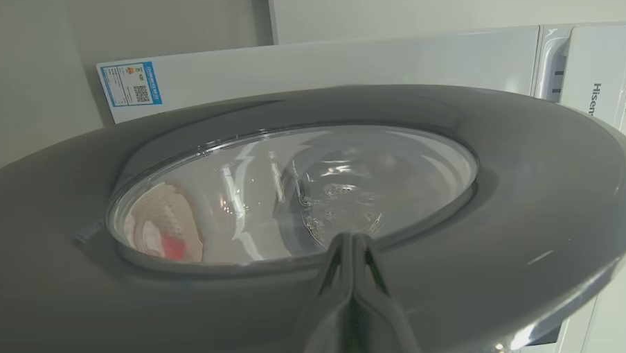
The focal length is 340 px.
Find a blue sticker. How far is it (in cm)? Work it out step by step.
Location: (129, 79)
Endpoints: (128, 64), (133, 104)
Size in the image = sqrt((133 - 128)^2 + (104 - 64)^2) = 40 px
Real size: about 6.0 cm
Depth = focal length * real size / size in the image = 340 * 6.0 / 40 = 51.0 cm
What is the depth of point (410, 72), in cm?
43.3
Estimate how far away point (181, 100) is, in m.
0.509
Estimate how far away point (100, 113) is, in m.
0.548
